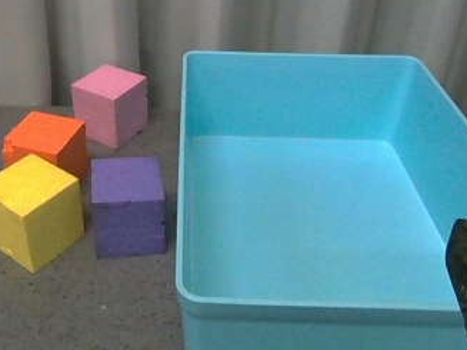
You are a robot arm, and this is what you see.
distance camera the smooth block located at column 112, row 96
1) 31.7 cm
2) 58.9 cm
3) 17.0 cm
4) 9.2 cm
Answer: 2)
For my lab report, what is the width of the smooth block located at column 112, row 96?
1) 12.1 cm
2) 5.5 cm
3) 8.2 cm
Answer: 3)
